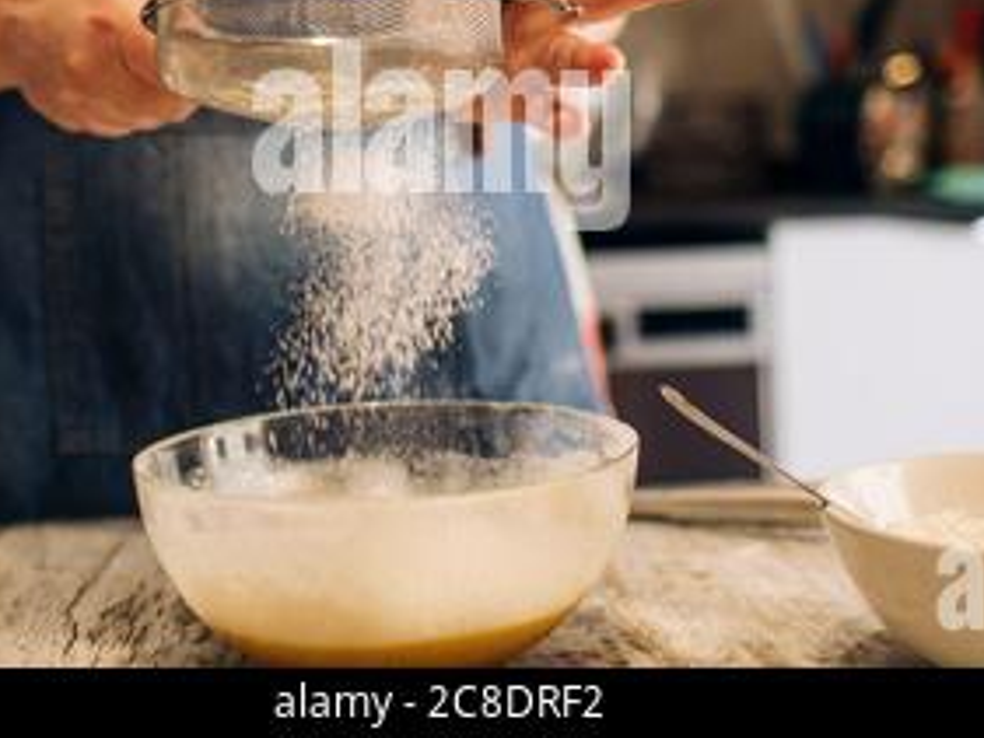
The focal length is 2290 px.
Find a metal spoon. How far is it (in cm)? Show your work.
Pixel: (737, 442)
Opposite edges: (663, 393), (831, 508)
Span in pixels = √((831 − 663)² + (508 − 393)²) = 204 px
Physical span ≈ 10.7 cm
Depth = focal length × physical span / span in pixels = 2290 × 10.7 / 204 = 120.1 cm
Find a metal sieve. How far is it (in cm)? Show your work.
Pixel: (330, 26)
Opposite edges: (159, 40), (576, 8)
Span in pixels = √((576 − 159)² + (40 − 8)²) = 418 px
Physical span ≈ 21.8 cm
Depth = focal length × physical span / span in pixels = 2290 × 21.8 / 418 = 119.4 cm
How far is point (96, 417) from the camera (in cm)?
152.8
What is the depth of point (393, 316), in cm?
130.8
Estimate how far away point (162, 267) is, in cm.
152.4
